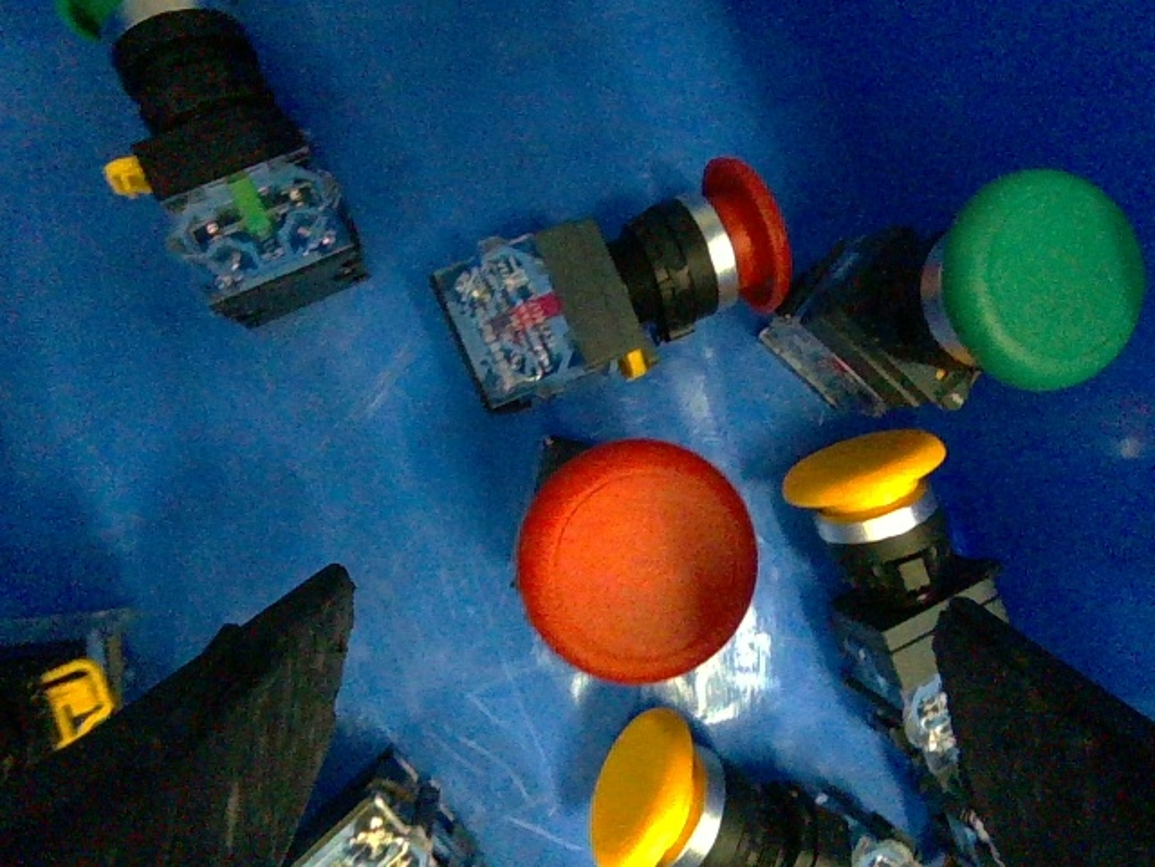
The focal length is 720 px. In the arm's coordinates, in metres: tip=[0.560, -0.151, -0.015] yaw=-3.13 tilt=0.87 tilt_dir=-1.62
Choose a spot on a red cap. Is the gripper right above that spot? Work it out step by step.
Red cap: at (636, 546)
Going straight down, the gripper lands at: (631, 603)
Error right in the picture ~ 0.000 m
Error up in the picture ~ 0.009 m
Picture right, in the arm's axes = (cos(yaw), sin(yaw)) = (cos(-3.13), sin(-3.13)) = (-1.000, -0.012)
Picture up, in the arm's axes = (-sin(yaw), cos(yaw)) = (0.012, -1.000)
Move = error right * picture right + error up * picture up = 0.000 * (-1.000, -0.012) + 0.009 * (0.012, -1.000) = (0.000, -0.009) m
Goal = tip + move = (0.560, -0.151) + (0.000, -0.009) = (0.560, -0.160) m
Length of the move = sqrt(0.000**2 + (-0.009)**2) = 0.009 m
Lined up (within 0.02 m)? 0.009 < 0.02, so yes
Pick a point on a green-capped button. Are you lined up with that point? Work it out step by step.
Green-capped button: at (1044, 280)
Going straight down, the gripper lands at: (631, 603)
Error right in the picture ~ 0.069 m
Error up in the picture ~ 0.054 m
Picture right, in the arm's axes = (cos(yaw), sin(yaw)) = (cos(-3.13), sin(-3.13)) = (-1.000, -0.012)
Picture up, in the arm's axes = (-sin(yaw), cos(yaw)) = (0.012, -1.000)
Move = error right * picture right + error up * picture up = 0.069 * (-1.000, -0.012) + 0.054 * (0.012, -1.000) = (-0.068, -0.055) m
Goal = tip + move = (0.560, -0.151) + (-0.068, -0.055) = (0.492, -0.206) m
Length of the move = sqrt((-0.068)**2 + (-0.055)**2) = 0.087 m
Lined up (within 0.02 m)? 0.087 >= 0.02, so no
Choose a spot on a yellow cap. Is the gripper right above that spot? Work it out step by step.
Yellow cap: at (863, 477)
Going straight down, the gripper lands at: (631, 603)
Error right in the picture ~ 0.059 m
Error up in the picture ~ 0.035 m
Picture right, in the arm's axes = (cos(yaw), sin(yaw)) = (cos(-3.13), sin(-3.13)) = (-1.000, -0.012)
Picture up, in the arm's axes = (-sin(yaw), cos(yaw)) = (0.012, -1.000)
Move = error right * picture right + error up * picture up = 0.059 * (-1.000, -0.012) + 0.035 * (0.012, -1.000) = (-0.059, -0.036) m
Goal = tip + move = (0.560, -0.151) + (-0.059, -0.036) = (0.501, -0.187) m
Length of the move = sqrt((-0.059)**2 + (-0.036)**2) = 0.069 m
Lined up (within 0.02 m)? 0.069 >= 0.02, so no
